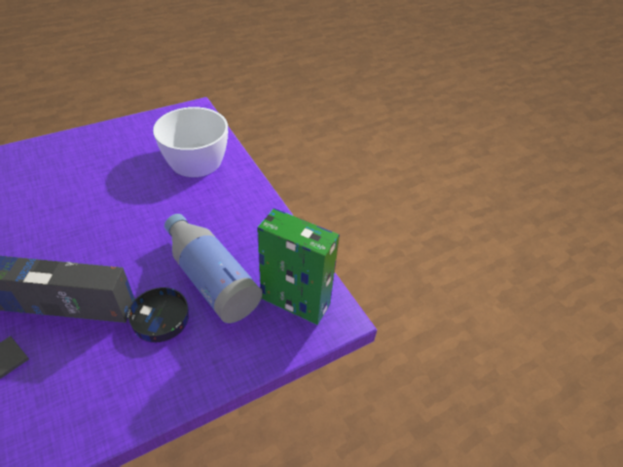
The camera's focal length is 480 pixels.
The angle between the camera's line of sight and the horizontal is 47 deg.
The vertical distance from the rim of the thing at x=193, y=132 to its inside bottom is 6.1 cm.
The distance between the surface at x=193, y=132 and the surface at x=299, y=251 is 40.0 cm.
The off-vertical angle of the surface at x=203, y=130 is 15 deg.
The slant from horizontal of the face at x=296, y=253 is 90 deg.
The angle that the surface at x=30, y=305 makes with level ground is 90 deg.
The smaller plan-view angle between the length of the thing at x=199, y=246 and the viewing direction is 42 deg.
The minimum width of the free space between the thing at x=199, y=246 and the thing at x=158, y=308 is 1.8 cm.
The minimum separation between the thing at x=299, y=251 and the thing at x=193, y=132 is 22.4 cm.
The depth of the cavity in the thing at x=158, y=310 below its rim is 1.3 cm.
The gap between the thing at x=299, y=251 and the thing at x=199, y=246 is 0.5 cm.
